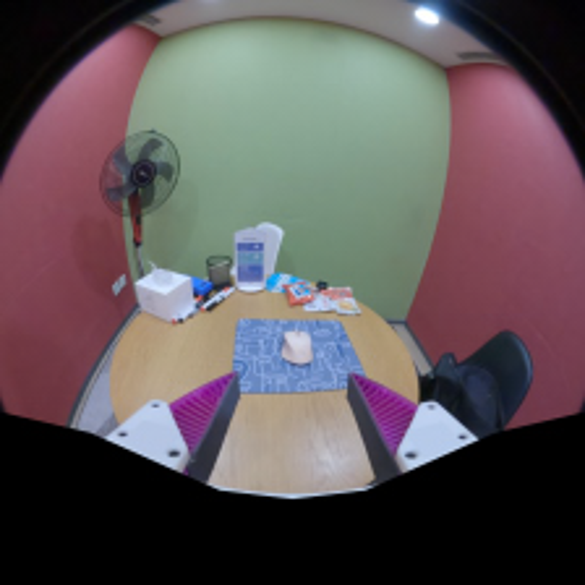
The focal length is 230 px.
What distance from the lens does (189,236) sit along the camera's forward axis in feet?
4.698

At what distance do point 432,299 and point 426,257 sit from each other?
346 mm

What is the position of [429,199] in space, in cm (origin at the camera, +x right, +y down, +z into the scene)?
(102.4, -68.9, 138.5)

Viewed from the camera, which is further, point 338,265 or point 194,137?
point 338,265

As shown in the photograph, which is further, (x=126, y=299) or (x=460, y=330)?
(x=126, y=299)

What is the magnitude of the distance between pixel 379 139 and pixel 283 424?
1.592 meters

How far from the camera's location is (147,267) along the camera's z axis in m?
1.510

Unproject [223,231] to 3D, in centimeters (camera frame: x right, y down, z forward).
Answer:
(-46.5, -40.5, 144.2)

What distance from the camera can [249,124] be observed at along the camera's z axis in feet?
3.584

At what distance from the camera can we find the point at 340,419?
0.386 metres

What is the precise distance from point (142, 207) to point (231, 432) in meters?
1.151

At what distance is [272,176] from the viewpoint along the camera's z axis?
4.224ft

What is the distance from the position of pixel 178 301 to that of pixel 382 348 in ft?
1.901

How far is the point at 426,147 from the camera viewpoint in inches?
46.23

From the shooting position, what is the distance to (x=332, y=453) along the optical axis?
0.318m

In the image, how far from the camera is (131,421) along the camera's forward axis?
71 millimetres

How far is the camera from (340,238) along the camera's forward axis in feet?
5.011

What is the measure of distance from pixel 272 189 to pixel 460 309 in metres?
1.478

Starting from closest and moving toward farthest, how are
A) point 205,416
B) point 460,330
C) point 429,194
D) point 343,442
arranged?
point 205,416, point 343,442, point 460,330, point 429,194

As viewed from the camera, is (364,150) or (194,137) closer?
(194,137)

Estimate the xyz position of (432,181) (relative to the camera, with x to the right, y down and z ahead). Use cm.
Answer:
(103.2, -81.7, 131.0)

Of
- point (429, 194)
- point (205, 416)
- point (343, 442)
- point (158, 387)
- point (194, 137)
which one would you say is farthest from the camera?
point (429, 194)

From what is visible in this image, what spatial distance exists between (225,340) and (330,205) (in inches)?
46.26
